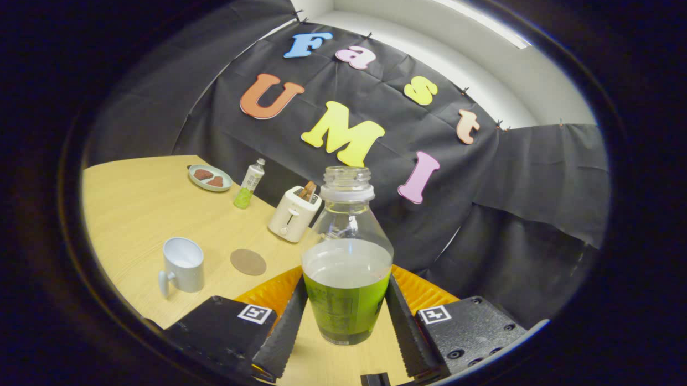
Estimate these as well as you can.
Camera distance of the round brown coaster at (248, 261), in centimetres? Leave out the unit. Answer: 35.9
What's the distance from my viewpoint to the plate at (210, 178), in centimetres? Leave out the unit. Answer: 59.0
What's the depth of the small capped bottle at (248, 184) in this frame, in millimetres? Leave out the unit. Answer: 556
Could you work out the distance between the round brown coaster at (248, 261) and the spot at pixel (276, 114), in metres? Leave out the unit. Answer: 0.740
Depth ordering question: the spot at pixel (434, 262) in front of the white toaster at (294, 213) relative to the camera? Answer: No.
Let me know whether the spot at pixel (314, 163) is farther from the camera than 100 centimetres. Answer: No.
